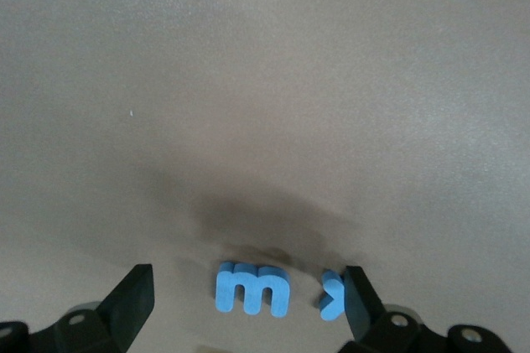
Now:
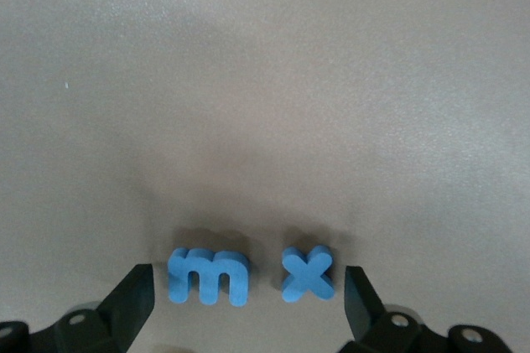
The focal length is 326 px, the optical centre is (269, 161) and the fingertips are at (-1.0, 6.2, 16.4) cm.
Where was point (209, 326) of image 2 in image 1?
[249, 332]
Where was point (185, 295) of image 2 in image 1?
[231, 305]
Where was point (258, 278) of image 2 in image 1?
[298, 294]
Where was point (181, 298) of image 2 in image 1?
[227, 308]
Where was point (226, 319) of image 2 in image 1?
[266, 328]
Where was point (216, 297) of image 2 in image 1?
[259, 308]
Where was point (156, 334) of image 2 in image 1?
[200, 336]
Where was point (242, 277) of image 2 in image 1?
[284, 291]
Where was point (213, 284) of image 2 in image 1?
[257, 297]
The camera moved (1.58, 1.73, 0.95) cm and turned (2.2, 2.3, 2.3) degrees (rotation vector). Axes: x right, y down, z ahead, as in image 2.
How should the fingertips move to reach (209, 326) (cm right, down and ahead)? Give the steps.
Match in image 1: (249, 332)
Lens distortion: small
Without the rotation = (249, 332) rotated by (-2.2, -2.3, -2.3) degrees = (243, 350)
Shift in x = 243 - 209 = 34 px
Pixels from centre = 243 - 269 = -26 px
Depth = (focal length * move right - pixels from centre * move ahead) / shift = (326 * 1.58 - (-26) * 0.95) / 34 = (515.08 - (-24.7)) / 34 = 539.78 / 34 = 15.9 cm
Right of the camera = (x - centre x) * depth / focal length = (209 - 269) * 15.9 / 326 = -2.9 cm
Down from the camera = (y - centre y) * depth / focal length = (326 - 161) * 15.9 / 326 = 8.0 cm
From the fingertips = (right, down, depth) - fingertips = (-2.9, 8.0, 15.9) - (-1.0, 6.2, 16.4) = (-1.9, 1.8, -0.5) cm
Between the fingers? no
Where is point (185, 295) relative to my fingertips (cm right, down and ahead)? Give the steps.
Match in image 1: (231, 305)
Lens distortion: small
Without the rotation = (231, 305) rotated by (-2.2, -2.3, -2.3) degrees = (223, 323)
Shift in x = 223 - 185 = 38 px
Pixels from centre = 223 - 269 = -46 px
Depth = (focal length * move right - pixels from centre * move ahead) / shift = (326 * 1.58 - (-46) * 0.95) / 38 = (515.08 - (-43.7)) / 38 = 558.78 / 38 = 14.7 cm
Right of the camera = (x - centre x) * depth / focal length = (185 - 269) * 14.7 / 326 = -3.8 cm
Down from the camera = (y - centre y) * depth / focal length = (295 - 161) * 14.7 / 326 = 6.0 cm
From the fingertips = (right, down, depth) - fingertips = (-3.8, 6.0, 14.7) - (-1.0, 6.2, 16.4) = (-2.8, -0.2, -1.7) cm
Between the fingers? maybe
